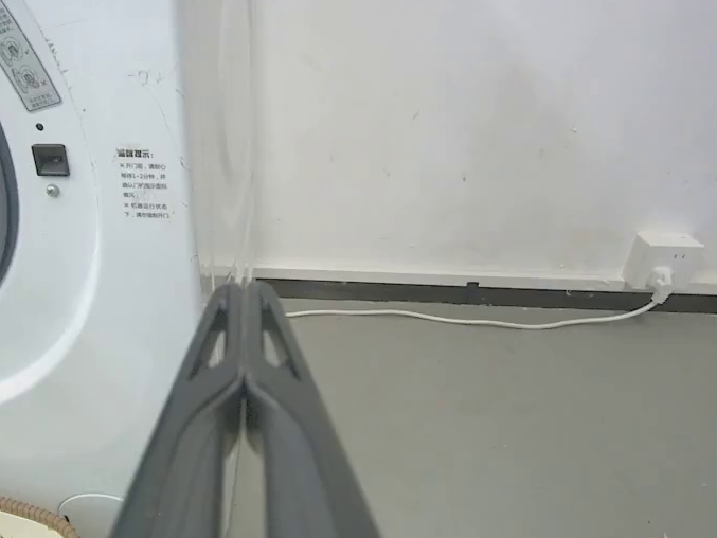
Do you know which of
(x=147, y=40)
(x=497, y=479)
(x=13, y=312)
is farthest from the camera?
(x=497, y=479)

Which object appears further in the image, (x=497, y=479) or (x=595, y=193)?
(x=595, y=193)

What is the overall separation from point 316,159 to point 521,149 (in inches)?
12.64

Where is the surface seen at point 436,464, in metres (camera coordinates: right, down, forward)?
(0.101, 0.261, 0.739)

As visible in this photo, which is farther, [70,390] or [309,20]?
[309,20]

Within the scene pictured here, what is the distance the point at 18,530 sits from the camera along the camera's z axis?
0.44 meters

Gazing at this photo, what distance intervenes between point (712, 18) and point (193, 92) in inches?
32.45

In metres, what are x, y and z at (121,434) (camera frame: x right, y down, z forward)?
(-0.204, 0.146, 0.421)

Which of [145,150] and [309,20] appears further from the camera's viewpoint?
[309,20]

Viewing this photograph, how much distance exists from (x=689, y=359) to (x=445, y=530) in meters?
0.56

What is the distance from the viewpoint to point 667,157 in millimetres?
929

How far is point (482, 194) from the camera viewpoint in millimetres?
931

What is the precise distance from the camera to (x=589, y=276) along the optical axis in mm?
1031

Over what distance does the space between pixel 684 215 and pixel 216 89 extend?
86.9cm

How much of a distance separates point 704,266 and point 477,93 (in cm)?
52.4

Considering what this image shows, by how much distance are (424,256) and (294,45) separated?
427 mm

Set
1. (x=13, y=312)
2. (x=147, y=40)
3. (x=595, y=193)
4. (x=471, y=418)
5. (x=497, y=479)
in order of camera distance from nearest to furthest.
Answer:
1. (x=147, y=40)
2. (x=13, y=312)
3. (x=497, y=479)
4. (x=471, y=418)
5. (x=595, y=193)

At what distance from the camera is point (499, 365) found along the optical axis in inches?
36.07

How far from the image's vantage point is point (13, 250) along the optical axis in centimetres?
34.6

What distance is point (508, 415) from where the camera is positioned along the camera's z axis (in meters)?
0.83

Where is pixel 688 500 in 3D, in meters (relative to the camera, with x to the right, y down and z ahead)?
(0.405, 0.290, 0.746)

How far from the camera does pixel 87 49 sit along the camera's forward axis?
0.855ft

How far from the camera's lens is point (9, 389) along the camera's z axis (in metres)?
0.40
